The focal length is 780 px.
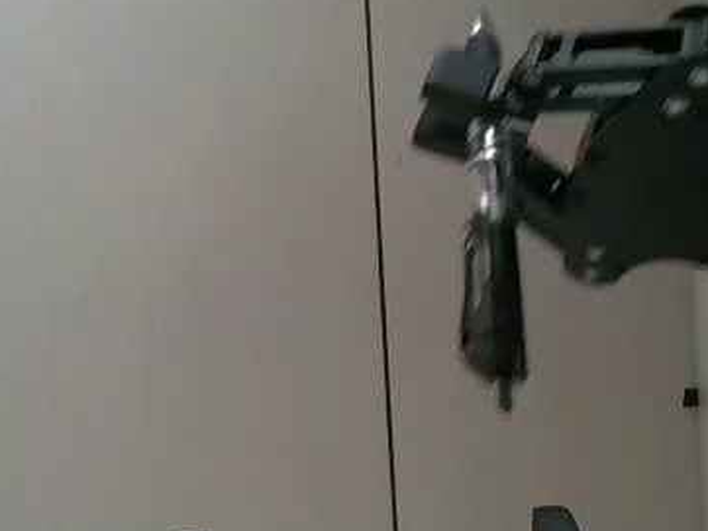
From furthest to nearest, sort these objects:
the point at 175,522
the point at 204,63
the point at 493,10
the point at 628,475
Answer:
the point at 628,475 > the point at 493,10 > the point at 204,63 > the point at 175,522

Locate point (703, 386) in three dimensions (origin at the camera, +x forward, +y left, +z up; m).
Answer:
(0.735, -0.333, -0.116)

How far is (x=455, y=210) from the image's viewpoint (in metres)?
0.572

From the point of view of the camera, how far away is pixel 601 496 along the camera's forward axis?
0.647 m

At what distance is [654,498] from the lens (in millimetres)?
691

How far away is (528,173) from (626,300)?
498mm

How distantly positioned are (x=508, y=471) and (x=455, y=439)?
0.062 meters

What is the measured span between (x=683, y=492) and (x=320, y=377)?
428mm

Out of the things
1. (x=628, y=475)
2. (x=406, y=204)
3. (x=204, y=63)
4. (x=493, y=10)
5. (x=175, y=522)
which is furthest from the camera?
(x=628, y=475)

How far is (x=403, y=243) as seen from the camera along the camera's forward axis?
53.9cm

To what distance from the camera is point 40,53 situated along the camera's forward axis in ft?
1.299

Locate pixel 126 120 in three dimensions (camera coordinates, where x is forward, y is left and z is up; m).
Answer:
(0.422, 0.124, 0.079)

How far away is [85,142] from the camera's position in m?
0.406

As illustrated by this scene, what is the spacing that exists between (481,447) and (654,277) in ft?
0.869

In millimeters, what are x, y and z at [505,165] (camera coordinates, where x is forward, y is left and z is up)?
(211, -41, 27)

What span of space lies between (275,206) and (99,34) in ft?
0.458

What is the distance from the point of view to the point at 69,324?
39.1cm

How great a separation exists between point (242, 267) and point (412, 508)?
0.206 m

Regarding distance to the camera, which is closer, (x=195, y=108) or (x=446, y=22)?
(x=195, y=108)

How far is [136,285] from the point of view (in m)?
0.417

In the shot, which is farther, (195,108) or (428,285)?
(428,285)

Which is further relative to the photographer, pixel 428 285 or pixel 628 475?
pixel 628 475

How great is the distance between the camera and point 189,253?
438mm
